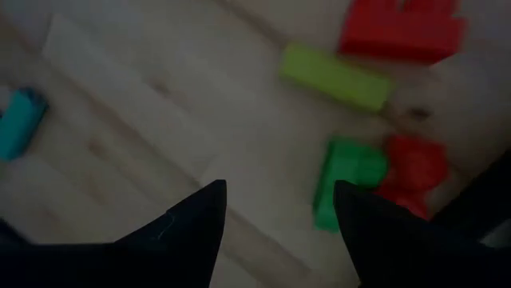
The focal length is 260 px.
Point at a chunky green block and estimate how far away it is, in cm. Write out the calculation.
Location: (359, 87)
Edges: (283, 55), (386, 98)
Span in the image = √((386 − 283)² + (98 − 55)²) = 112 px
Physical span ≈ 7.5 cm
Depth = focal length × physical span / span in the image = 260 × 7.5 / 112 = 17.4 cm
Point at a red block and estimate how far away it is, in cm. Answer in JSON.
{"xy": [413, 33], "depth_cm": 14.4}
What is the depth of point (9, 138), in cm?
25.1
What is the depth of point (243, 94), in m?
0.206
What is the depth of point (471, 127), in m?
0.176
